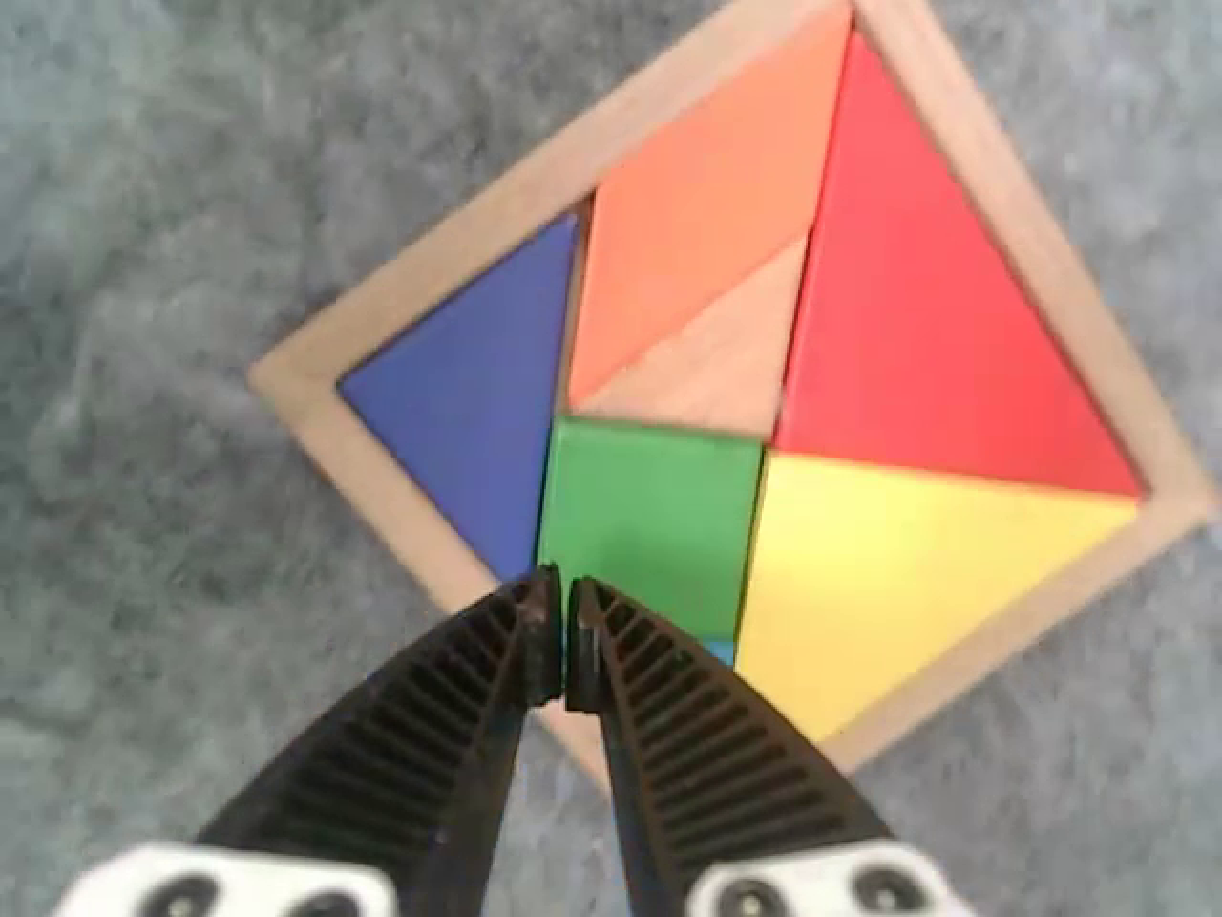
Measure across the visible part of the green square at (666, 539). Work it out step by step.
Real size ≈ 3.6 cm
Endpoints: (542, 521), (746, 551)
Apparent size = √((746 - 542)² + (551 - 521)²) = 206 px
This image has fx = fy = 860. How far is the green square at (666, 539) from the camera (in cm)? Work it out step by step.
Distance from the camera = focal length × real size / apparent size = 860 × 3.6 / 206 = 15.0 cm
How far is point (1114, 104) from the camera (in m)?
0.151
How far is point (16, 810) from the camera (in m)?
0.151
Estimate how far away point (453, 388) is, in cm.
14.4
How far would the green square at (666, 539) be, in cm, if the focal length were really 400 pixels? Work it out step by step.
Distance from the camera = focal length × real size / apparent size = 400 × 3.6 / 206 = 7.0 cm
